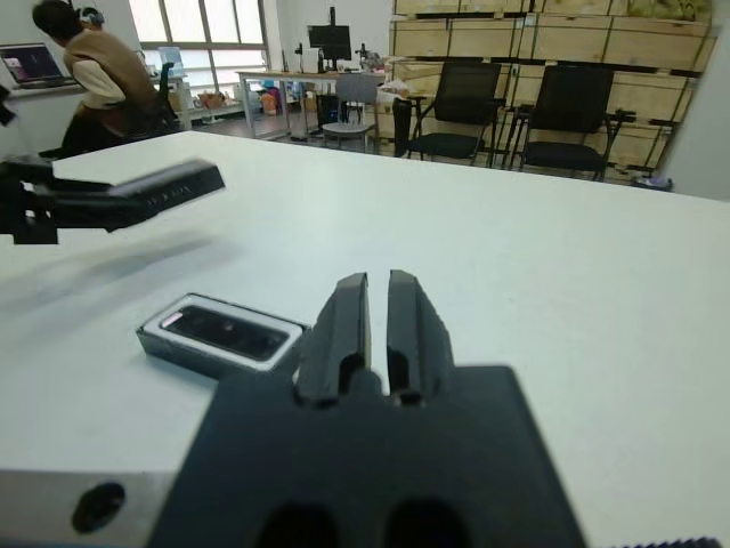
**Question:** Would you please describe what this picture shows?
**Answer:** A dark two-fingered gripper is over a white table with an open box holding a dark, phone-like object, while another robot gripper at the left holds a black box-shaped piece, and chairs, wooden crates and people are in the background.

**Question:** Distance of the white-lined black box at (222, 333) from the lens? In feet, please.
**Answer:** 0.7 feet

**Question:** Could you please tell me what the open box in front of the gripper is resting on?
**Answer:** The open box is resting on the white table.

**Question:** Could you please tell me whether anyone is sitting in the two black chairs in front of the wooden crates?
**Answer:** No, both of those black chairs are empty.

